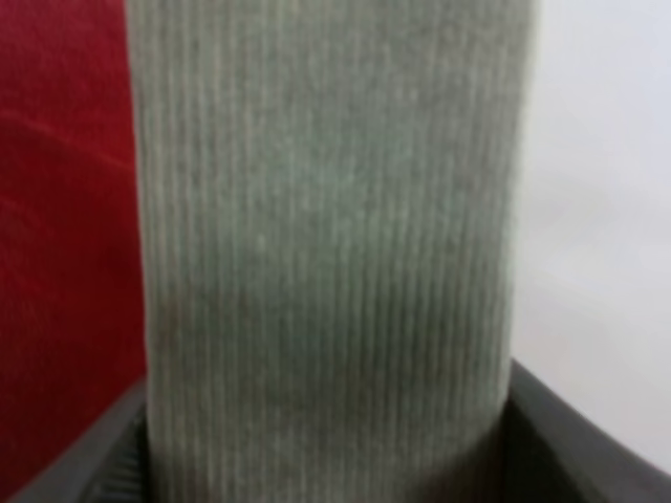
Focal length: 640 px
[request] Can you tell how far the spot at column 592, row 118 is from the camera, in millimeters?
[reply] 352 millimeters.
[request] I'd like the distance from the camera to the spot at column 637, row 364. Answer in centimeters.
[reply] 37.9 centimeters.
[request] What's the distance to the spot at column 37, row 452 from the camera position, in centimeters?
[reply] 27.7 centimeters.
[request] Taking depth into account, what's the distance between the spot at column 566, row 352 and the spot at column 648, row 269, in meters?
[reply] 0.067 meters.
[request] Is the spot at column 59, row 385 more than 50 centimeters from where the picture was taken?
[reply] Nope.
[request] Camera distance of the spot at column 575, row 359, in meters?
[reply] 0.387 meters.
